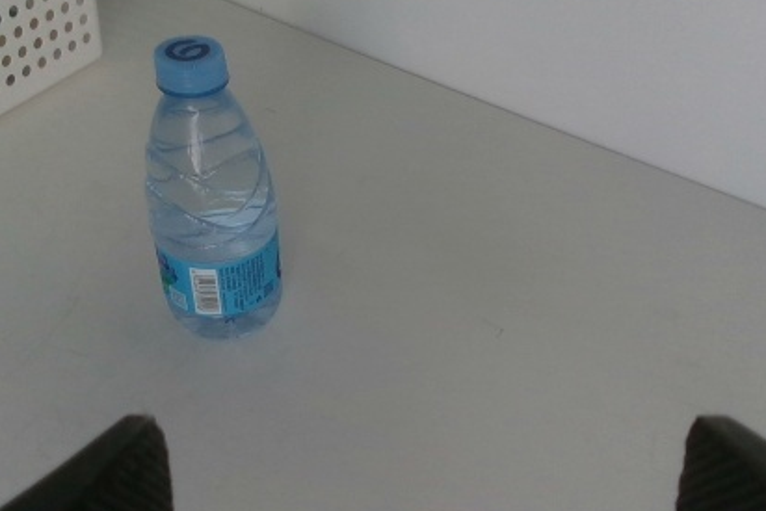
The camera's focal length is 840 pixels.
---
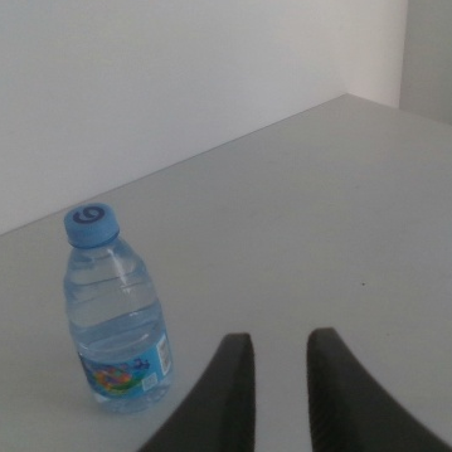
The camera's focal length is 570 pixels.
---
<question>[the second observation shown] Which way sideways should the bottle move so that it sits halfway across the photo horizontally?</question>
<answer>Right</answer>
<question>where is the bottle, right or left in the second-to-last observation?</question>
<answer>Left</answer>
